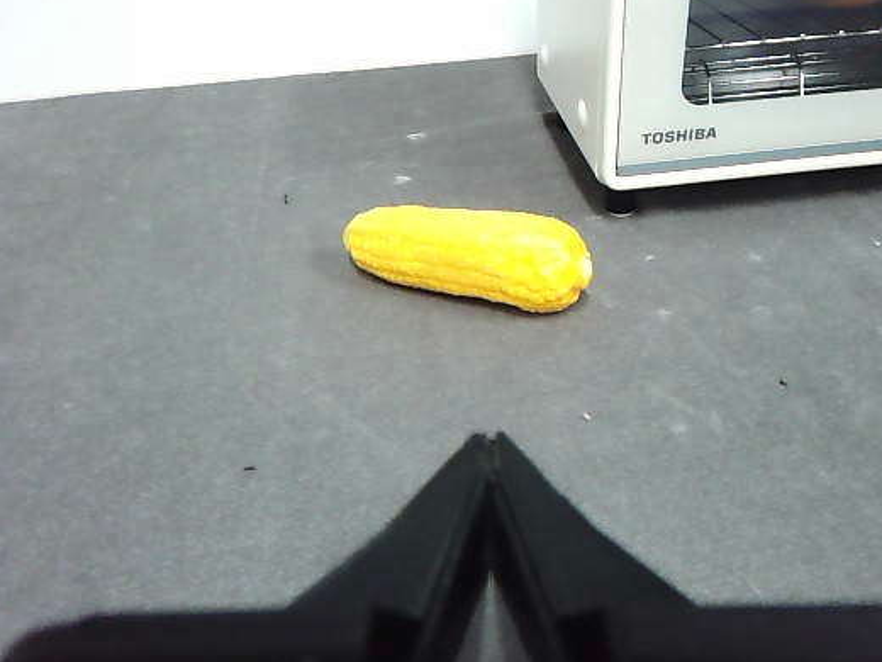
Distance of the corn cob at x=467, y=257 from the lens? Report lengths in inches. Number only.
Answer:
14.3
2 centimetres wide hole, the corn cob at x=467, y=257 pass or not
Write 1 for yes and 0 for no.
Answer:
0
